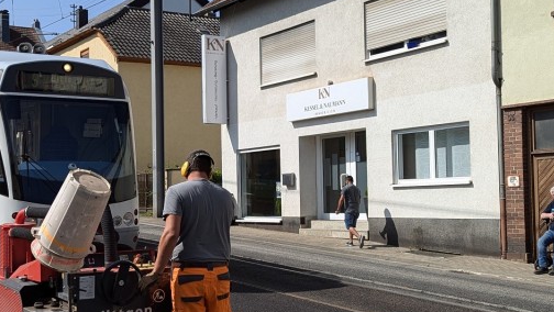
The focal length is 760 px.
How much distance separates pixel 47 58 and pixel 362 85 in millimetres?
9475

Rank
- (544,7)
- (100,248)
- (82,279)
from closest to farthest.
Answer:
1. (82,279)
2. (100,248)
3. (544,7)

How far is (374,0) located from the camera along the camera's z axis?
18584 mm

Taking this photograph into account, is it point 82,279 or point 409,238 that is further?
point 409,238

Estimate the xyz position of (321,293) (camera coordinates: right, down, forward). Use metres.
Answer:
(0.62, 1.95, 10.67)

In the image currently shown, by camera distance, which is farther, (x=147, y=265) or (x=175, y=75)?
(x=175, y=75)

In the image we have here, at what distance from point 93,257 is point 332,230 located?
13.9 metres

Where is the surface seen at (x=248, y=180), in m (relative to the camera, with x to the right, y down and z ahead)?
(-0.85, 0.75, 22.92)

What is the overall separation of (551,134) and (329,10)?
715 centimetres

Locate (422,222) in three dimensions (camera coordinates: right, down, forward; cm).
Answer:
(322, 149, 1707)

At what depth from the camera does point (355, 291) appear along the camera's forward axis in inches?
433

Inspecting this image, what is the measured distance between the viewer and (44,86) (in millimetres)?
10296

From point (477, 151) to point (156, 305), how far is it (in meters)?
11.8

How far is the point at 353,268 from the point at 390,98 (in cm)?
577

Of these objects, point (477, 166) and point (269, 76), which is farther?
point (269, 76)

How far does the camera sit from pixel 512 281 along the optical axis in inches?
489

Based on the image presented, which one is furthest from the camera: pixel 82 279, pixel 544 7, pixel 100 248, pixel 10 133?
pixel 544 7

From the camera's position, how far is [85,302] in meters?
4.94

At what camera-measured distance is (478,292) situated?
436 inches

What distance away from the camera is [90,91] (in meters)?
10.7

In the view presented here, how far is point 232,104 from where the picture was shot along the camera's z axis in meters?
23.2

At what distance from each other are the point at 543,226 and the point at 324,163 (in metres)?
7.19

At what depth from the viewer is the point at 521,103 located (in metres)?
15.0
